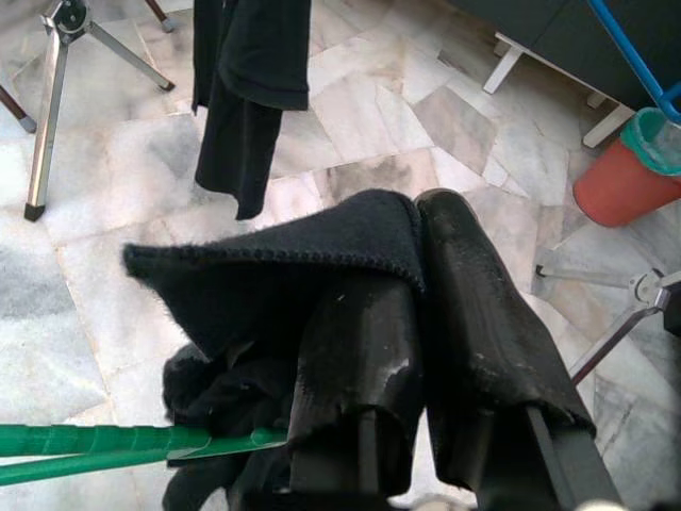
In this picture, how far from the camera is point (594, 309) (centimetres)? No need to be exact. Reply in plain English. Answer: The camera is 113 cm from point (594, 309).
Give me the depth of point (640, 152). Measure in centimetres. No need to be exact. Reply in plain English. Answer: Depth: 108 cm.
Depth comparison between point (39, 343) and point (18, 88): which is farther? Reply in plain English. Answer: Point (18, 88) is the more distant one.
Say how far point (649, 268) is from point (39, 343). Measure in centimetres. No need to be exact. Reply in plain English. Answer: roughly 155 cm
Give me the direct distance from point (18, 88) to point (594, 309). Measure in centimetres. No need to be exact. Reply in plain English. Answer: It comes to 150 cm.
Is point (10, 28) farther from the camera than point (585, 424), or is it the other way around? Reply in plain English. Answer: Point (10, 28), by depth.
